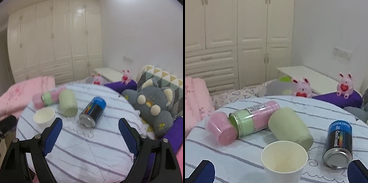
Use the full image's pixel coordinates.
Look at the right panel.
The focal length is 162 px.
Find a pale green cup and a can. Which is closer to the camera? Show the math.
Pale green cup: at (291, 130), depth ≈ 35.3 cm
Can: at (338, 144), depth ≈ 31.1 cm
Depths: 31.1 < 35.3
Closer to the camera: can
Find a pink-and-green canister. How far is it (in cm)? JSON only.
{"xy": [254, 118], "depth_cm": 39.6}
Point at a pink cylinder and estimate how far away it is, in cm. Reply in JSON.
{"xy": [220, 128], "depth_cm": 35.6}
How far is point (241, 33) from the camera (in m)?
1.784
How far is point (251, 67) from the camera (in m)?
2.068
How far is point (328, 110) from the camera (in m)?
0.549
